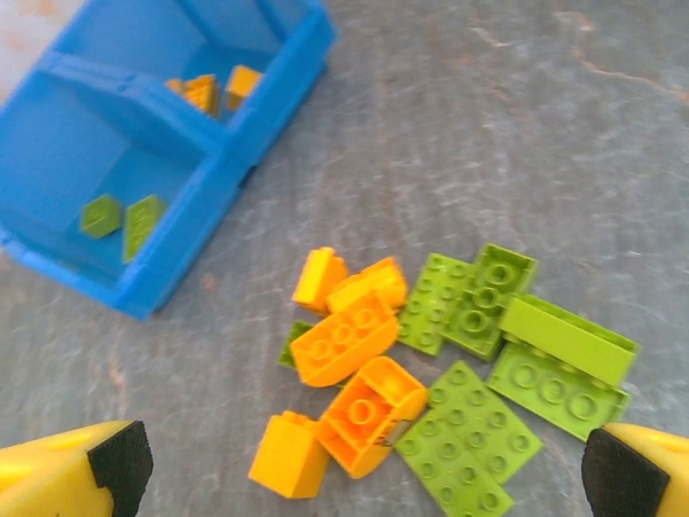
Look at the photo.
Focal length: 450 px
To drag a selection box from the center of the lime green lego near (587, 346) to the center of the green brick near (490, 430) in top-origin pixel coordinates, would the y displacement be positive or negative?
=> Positive
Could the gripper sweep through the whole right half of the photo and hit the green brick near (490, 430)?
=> Yes
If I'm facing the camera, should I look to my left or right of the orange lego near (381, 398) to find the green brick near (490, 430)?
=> Left
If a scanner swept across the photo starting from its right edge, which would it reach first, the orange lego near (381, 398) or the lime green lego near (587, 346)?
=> The lime green lego
